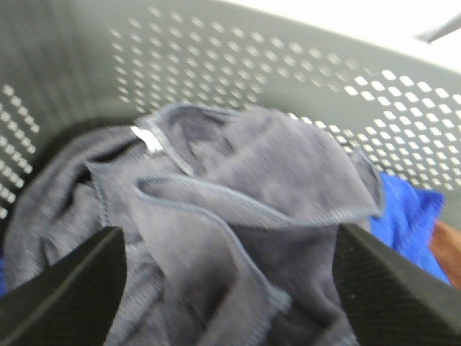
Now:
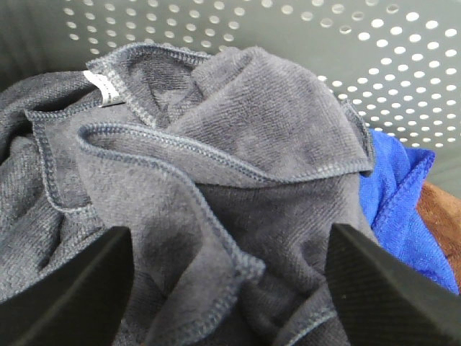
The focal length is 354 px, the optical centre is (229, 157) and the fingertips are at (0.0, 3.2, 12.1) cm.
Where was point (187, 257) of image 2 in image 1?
[225, 289]
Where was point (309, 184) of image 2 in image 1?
[325, 227]
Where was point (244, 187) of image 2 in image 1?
[270, 229]
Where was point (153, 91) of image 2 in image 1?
[190, 143]
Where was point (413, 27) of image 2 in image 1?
[409, 87]
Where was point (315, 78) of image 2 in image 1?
[327, 135]
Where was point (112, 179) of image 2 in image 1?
[162, 222]
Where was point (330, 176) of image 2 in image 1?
[343, 219]
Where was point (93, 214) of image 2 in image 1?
[144, 252]
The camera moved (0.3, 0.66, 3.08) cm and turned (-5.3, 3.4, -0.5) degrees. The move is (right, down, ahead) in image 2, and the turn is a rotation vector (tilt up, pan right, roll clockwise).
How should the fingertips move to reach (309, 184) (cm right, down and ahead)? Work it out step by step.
Match in image 1: (325, 227)
Lens distortion: small
With the camera's turn undone = (325, 227) rotated by (5.3, -3.4, 0.5) degrees = (301, 193)
Parallax in y = 193 − 184 = 9 px, too small to triangulate
Depth ≈ 15.2 cm
Right of the camera = (x − centre x) × depth / focal length = (309 − 229) × 15.2 / 354 = 3.4 cm
Down from the camera = (y − centre y) × depth / focal length = (184 − 157) × 15.2 / 354 = 1.2 cm
From the fingertips = (right, down, depth) − fingertips = (3.4, 1.2, 15.2) − (0.0, 3.2, 12.1) = (3.4, -2.0, 3.1) cm
Would closing now pinch that exact spot? no
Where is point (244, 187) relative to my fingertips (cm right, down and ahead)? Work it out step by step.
Match in image 1: (270, 229)
Lens distortion: small
With the camera's turn undone = (270, 229) rotated by (5.3, -3.4, 0.5) degrees = (248, 195)
Parallax in y = 195 − 187 = 8 px, too small to triangulate
Depth ≈ 15.6 cm
Right of the camera = (x − centre x) × depth / focal length = (244 − 229) × 15.6 / 354 = 0.7 cm
Down from the camera = (y − centre y) × depth / focal length = (187 − 157) × 15.6 / 354 = 1.3 cm
From the fingertips = (right, down, depth) − fingertips = (0.7, 1.3, 15.6) − (0.0, 3.2, 12.1) = (0.7, -1.9, 3.5) cm
Would closing now pinch that exact spot? no
